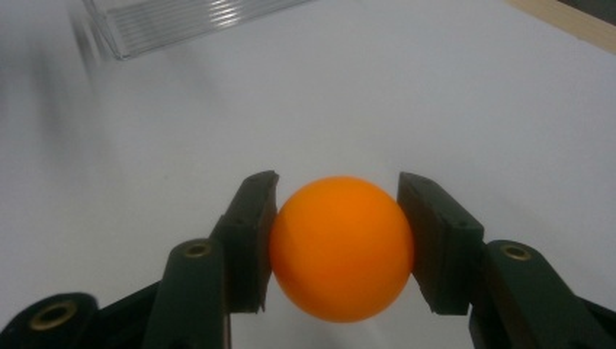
Prompt: is the point at (170,87) behind the point at (510,297) depth-wise
(yes/no)
Response: yes

Prompt: Checking: how far is the point at (61,163) from my camera right now?
Response: 0.206 metres

Prompt: Of the point at (286,119) and the point at (83,265), which lies nearer to the camera?
Response: the point at (83,265)

Prompt: depth of the point at (240,160)
Response: 0.206 metres

Prompt: Tell me the distance from the viewpoint to the point at (22,112).
Response: 0.235 metres

Prompt: What distance separates the point at (286,119) from the point at (170,87)?
Response: 0.101 metres

